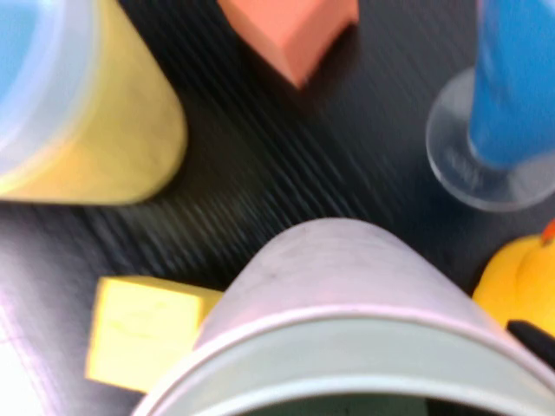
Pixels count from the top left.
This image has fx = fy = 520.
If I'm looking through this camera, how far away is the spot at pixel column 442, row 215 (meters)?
Depth: 0.234 meters.
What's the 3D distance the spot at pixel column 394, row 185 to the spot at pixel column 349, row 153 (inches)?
roughly 1.0 inches
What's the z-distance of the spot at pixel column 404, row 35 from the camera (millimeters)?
The spot at pixel column 404, row 35 sits about 245 millimeters away.
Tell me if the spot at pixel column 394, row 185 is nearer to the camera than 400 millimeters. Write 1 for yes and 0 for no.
1
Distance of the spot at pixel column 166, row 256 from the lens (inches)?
About 10.0 inches from the camera.
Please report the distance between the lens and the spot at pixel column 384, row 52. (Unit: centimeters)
Its depth is about 24.6 centimeters.
